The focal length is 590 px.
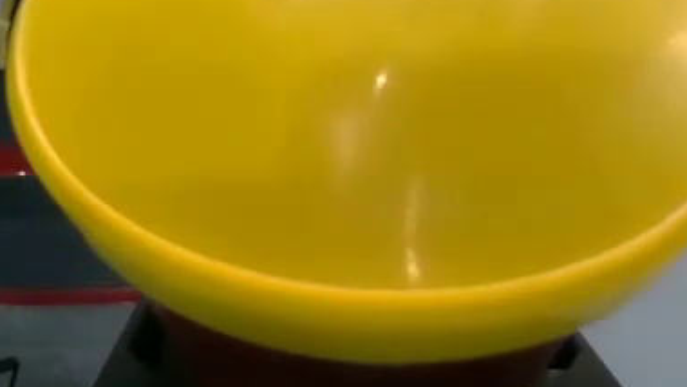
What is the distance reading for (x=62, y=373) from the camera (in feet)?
3.279

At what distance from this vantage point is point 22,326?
1016 millimetres

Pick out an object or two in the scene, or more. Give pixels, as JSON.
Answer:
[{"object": "yellow lid", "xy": [385, 103]}, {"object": "dark red can", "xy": [367, 375]}]

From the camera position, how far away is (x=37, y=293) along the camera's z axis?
3.150ft

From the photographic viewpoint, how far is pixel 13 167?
0.634 m

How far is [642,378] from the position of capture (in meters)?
1.238
